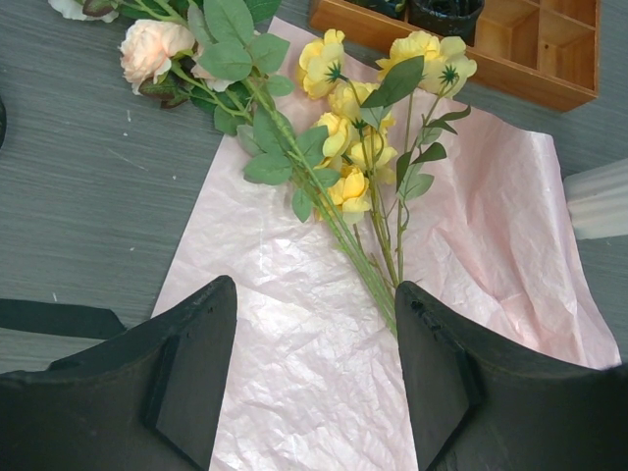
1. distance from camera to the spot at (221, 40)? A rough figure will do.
Approximately 13 inches.
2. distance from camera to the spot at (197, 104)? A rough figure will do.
Approximately 15 inches.
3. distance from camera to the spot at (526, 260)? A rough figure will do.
Approximately 16 inches.
